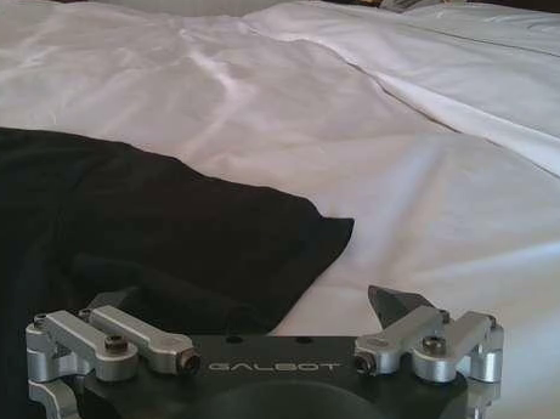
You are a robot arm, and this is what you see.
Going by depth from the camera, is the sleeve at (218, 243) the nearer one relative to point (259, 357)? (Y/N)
N
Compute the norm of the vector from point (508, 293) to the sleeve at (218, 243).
16.3 cm
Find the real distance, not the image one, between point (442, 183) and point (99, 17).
97.3 cm
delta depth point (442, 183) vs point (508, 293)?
10.1 cm
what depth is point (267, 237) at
28.6 cm
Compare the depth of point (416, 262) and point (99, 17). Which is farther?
point (99, 17)
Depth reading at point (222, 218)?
29.8 cm
